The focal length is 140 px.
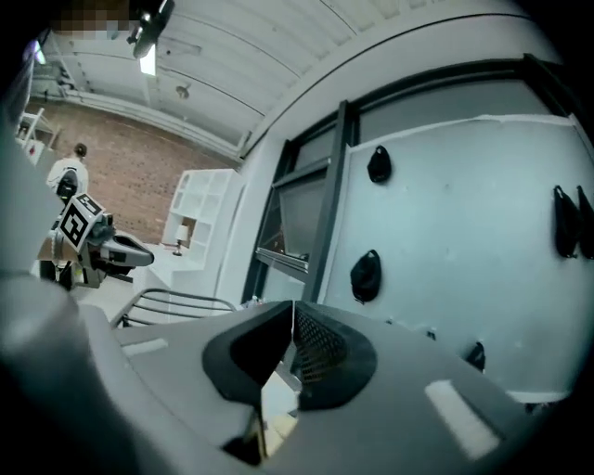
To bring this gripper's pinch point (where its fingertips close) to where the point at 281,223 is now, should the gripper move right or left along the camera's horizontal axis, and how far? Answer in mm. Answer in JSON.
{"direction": "left", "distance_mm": 103}

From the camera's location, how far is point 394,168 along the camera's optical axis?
634mm

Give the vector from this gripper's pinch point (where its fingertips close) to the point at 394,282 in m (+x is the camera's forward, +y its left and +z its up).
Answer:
(0.424, -0.470, -0.162)

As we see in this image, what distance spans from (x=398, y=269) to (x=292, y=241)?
1056mm

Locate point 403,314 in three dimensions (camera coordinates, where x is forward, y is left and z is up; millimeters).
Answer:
(460, -476, -338)

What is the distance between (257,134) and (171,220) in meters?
1.794

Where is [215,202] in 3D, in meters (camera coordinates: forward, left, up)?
(1.629, 0.941, 0.397)

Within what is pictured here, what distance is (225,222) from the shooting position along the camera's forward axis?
153.3cm

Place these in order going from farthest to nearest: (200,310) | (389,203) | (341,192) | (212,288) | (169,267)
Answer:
(212,288) → (200,310) → (169,267) → (341,192) → (389,203)

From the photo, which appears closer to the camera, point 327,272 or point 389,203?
point 389,203

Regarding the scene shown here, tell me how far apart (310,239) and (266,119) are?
1.694 metres

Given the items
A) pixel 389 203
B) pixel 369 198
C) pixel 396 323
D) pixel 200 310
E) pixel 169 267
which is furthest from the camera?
pixel 200 310

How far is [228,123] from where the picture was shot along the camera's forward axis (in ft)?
6.131

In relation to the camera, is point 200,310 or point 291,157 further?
point 291,157

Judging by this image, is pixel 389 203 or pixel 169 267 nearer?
pixel 389 203

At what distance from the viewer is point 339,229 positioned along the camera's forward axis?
839 mm

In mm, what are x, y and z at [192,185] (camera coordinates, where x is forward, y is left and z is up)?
(1650, 1345, 675)

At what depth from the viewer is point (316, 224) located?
1192mm

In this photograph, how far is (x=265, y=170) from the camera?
5.145ft

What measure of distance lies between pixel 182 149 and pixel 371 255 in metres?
2.943

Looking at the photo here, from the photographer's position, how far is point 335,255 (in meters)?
0.821

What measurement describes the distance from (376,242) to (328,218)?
0.296 metres

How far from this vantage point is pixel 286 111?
1282 mm

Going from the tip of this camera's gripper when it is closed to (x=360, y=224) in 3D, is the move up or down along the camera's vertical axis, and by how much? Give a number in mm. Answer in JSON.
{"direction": "up", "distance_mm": 106}

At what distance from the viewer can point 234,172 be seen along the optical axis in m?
1.480

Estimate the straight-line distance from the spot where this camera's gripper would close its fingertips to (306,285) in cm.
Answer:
73.9

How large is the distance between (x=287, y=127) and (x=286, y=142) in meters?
0.212
